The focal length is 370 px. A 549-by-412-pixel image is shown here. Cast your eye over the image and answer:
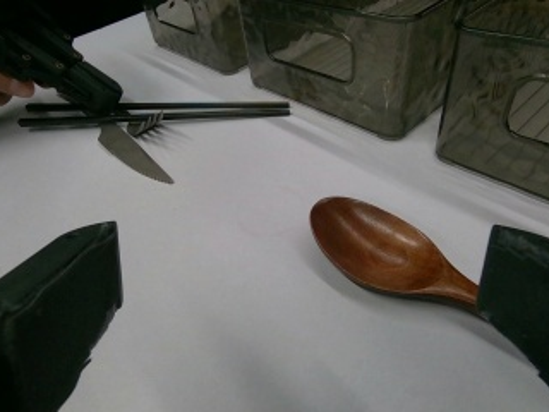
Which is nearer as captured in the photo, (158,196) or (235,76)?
(158,196)

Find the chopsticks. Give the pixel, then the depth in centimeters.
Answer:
[198, 107], 30.4 centimeters

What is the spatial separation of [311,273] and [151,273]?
8.3 centimetres

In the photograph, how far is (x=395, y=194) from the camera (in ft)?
0.684

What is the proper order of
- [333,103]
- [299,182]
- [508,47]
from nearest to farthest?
1. [508,47]
2. [299,182]
3. [333,103]

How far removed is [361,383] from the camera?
142mm

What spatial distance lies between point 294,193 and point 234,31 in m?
0.186

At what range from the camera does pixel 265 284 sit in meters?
0.180

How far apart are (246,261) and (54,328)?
132mm

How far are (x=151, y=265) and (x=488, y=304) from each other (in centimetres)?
16.1

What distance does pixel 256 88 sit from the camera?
0.320 m

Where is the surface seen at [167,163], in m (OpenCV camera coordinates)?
(-0.076, -0.030, 0.262)

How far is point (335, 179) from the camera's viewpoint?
225 millimetres

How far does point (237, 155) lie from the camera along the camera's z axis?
256mm

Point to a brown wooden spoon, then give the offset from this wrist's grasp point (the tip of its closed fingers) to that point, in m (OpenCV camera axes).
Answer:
(378, 249), offset (0.042, 0.013, 0.058)

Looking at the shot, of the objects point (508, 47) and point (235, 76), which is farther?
point (235, 76)

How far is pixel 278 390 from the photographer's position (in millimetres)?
144

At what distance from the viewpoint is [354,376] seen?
0.471ft

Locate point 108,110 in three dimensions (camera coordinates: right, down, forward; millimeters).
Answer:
(-141, -81, 311)
